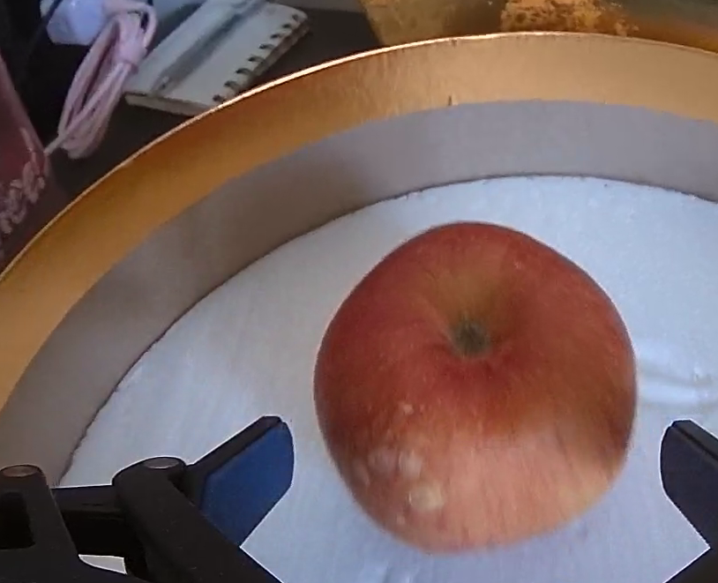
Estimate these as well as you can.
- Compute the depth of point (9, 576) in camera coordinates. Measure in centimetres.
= 6.1
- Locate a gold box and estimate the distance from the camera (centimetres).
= (21, 270), 17.6 centimetres
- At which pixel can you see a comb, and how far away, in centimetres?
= Not in frame.
